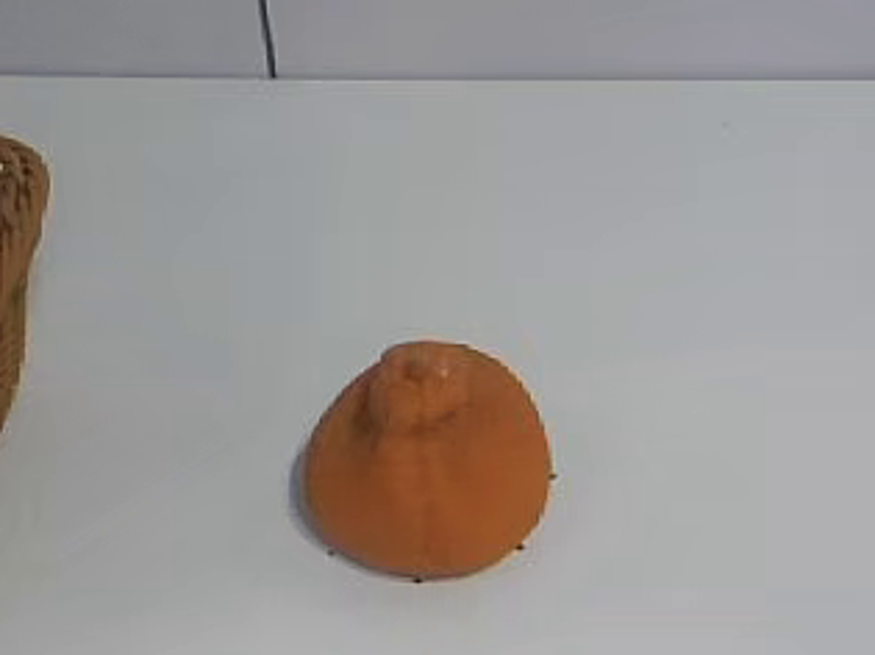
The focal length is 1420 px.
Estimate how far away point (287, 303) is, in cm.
57.2
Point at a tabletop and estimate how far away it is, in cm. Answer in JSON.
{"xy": [773, 378], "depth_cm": 53.4}
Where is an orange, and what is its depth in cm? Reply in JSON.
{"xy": [429, 462], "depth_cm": 46.3}
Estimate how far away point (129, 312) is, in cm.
57.0
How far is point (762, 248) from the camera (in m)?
0.592
